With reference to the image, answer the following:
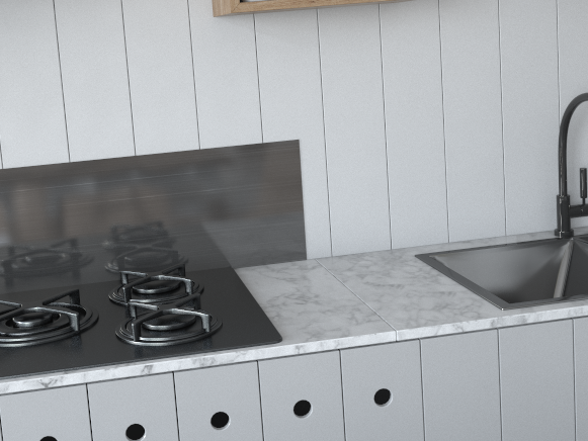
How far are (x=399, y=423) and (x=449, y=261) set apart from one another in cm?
57

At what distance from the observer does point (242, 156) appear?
2128 millimetres

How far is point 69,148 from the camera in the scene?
2028mm

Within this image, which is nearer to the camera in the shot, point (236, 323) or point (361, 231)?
point (236, 323)

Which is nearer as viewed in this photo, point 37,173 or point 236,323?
point 236,323

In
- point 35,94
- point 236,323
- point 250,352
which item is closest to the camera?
point 250,352

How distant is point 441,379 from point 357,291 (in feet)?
0.96

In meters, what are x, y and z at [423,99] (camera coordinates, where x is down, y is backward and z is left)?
(-0.30, -2.21, -0.31)

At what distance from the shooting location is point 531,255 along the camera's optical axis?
2.23 m

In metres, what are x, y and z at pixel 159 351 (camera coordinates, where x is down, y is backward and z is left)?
(0.24, -1.62, 0.24)

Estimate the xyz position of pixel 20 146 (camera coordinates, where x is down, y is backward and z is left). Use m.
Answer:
(-0.17, -2.00, 0.63)

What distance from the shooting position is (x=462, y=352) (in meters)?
1.72

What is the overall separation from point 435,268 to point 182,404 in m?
0.73

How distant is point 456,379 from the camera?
5.67 feet

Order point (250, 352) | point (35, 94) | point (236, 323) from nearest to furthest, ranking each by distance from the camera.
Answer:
point (250, 352)
point (236, 323)
point (35, 94)

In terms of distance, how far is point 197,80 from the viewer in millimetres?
2069

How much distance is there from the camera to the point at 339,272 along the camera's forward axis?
209 cm

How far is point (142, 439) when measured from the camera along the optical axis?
1.60 meters

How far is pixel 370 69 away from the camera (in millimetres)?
2165

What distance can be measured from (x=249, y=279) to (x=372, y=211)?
0.37 m

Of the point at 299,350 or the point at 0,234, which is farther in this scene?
the point at 0,234

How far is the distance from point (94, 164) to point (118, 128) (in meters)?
0.10

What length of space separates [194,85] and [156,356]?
0.74 meters
